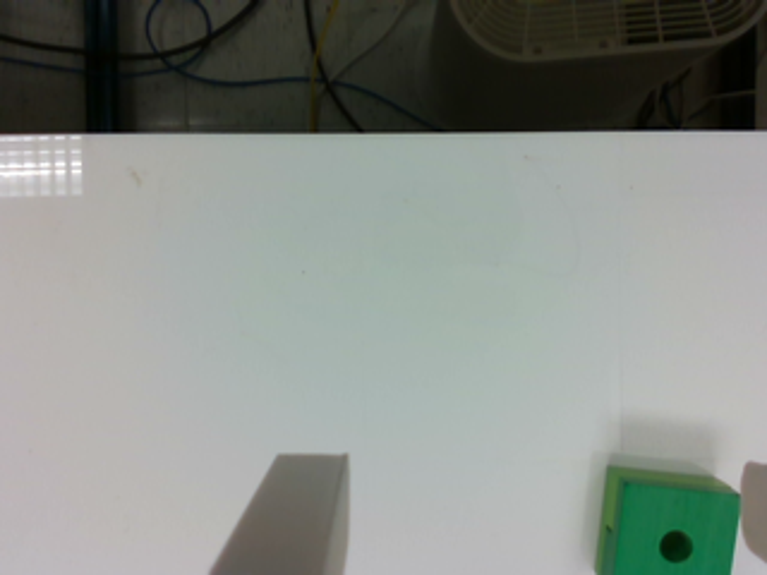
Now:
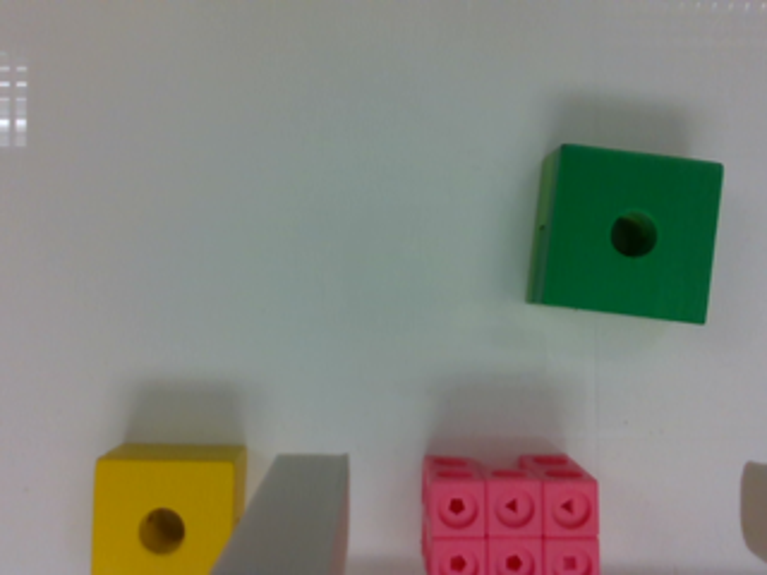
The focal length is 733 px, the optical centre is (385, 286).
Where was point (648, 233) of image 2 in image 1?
[686, 543]
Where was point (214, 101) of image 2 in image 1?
[365, 425]
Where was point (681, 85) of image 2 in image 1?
[710, 409]
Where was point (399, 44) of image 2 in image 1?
[499, 381]
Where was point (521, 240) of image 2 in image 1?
[591, 526]
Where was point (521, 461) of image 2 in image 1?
out of view
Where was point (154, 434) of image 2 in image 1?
out of view
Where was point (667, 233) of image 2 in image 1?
[699, 545]
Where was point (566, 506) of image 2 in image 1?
out of view
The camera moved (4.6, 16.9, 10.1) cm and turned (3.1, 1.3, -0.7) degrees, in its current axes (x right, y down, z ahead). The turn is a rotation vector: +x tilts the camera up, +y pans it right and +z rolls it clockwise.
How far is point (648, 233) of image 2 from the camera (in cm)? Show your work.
In image 1: (686, 543)
Lens distortion: small
Without the rotation = (686, 543) rotated by (-3.1, -1.3, 0.7) degrees = (669, 590)
Shift in y = 590 - 233 = 357 px
Pixels from centre = 590 - 286 = 304 px
Depth = (focal length · move down - pixels from centre · move ahead) / shift = (733 · 16.9 - 304 · 10.1) / 357 = (12387.7 - 3070.4) / 357 = 9317.3 / 357 = 26.1 cm
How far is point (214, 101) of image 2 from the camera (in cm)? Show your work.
In image 1: (365, 425)
Lens distortion: small
Without the rotation = (365, 425) rotated by (-3.1, -1.3, 0.7) degrees = (346, 466)
Shift in y = 466 - 101 = 365 px
Pixels from centre = 466 - 286 = 180 px
Depth = (focal length · move down - pixels from centre · move ahead) / shift = (733 · 16.9 - 180 · 10.1) / 365 = (12387.7 - 1818) / 365 = 10569.7 / 365 = 29.0 cm
